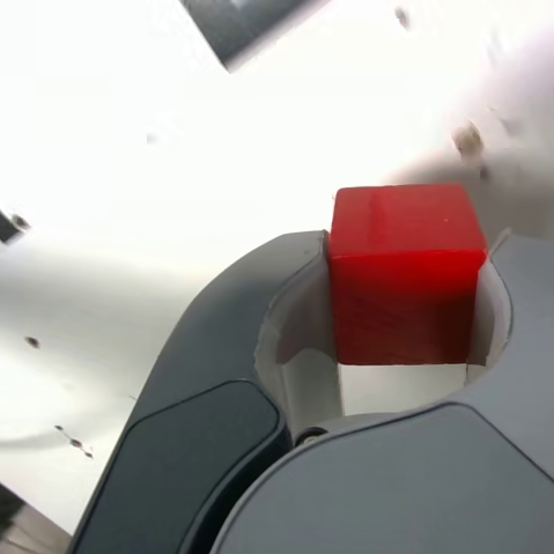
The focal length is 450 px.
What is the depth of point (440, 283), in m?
0.112
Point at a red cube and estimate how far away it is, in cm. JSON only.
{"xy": [386, 295], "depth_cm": 11.6}
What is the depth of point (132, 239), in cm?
25.3
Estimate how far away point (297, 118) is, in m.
0.198
